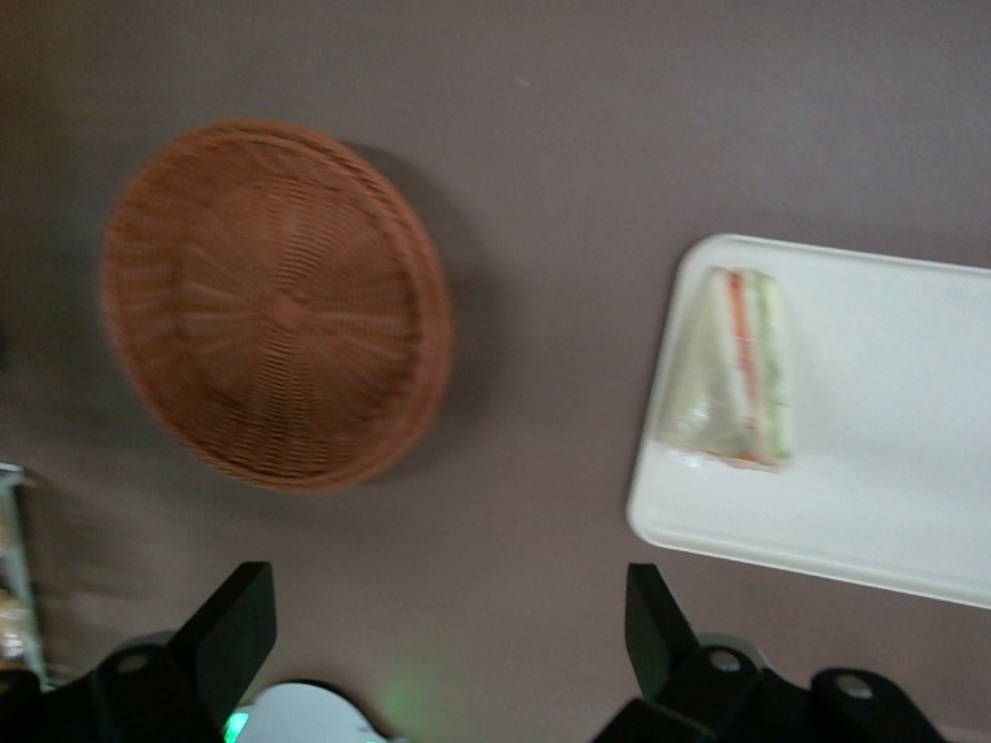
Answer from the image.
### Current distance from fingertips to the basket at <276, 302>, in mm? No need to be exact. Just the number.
401

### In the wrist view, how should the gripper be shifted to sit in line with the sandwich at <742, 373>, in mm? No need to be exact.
right by 200; up by 7

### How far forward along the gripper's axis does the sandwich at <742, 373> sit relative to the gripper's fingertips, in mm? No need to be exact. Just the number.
300

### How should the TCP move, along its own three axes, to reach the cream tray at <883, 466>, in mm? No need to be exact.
right by 316; down by 67; forward by 298

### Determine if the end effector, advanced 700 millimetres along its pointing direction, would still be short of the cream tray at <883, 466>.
No.

